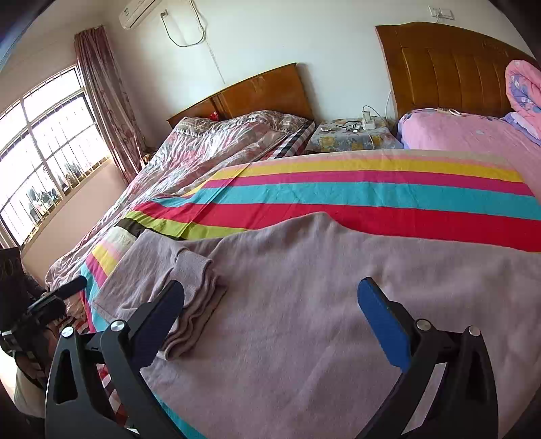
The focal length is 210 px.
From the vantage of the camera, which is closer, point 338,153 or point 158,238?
point 158,238

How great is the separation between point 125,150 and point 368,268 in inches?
96.86

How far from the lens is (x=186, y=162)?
1488 millimetres

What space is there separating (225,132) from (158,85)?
4.089 ft

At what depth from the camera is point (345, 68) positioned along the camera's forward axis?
1.037m

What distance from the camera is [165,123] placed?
1.986m

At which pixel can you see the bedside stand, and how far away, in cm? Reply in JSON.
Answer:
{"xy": [348, 138], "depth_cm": 102.9}

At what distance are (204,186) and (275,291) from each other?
41.4 cm

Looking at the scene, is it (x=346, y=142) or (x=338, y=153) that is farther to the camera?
(x=346, y=142)

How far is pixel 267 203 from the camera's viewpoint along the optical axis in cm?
37.3

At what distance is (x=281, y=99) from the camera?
4.422 feet

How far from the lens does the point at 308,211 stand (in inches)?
12.43

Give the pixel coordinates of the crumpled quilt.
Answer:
[210, 152]

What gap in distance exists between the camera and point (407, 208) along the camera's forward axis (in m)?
0.247

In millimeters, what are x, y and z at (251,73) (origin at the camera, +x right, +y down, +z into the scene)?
(-166, -1163, 1311)

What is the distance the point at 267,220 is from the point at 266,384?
242mm

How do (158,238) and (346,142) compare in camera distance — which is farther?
(346,142)

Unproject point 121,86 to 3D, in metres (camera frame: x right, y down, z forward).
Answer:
(-1.798, -1.623, 1.573)

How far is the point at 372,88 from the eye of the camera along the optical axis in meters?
1.058

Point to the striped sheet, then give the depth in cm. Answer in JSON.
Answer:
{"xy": [372, 192], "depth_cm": 29.6}
